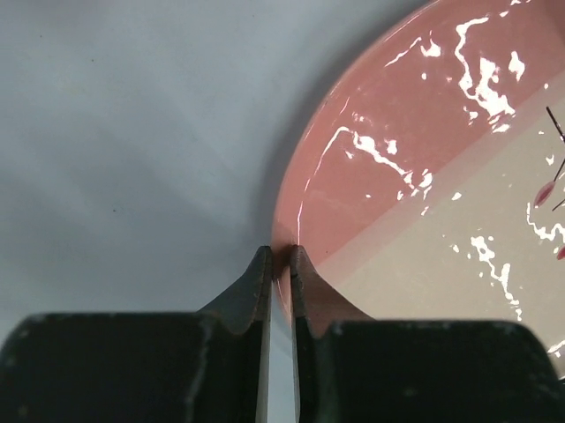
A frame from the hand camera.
**Which way, and how far, should the hand shift sideways to be centered on the cream-and-pink plate at (422,194) in centimetres? Number only. Positive means right.**
5.9

**How far forward must the end effector still travel before its fingertips draw level with the cream-and-pink plate at (422,194) in centimetres? Number only.**
1.6

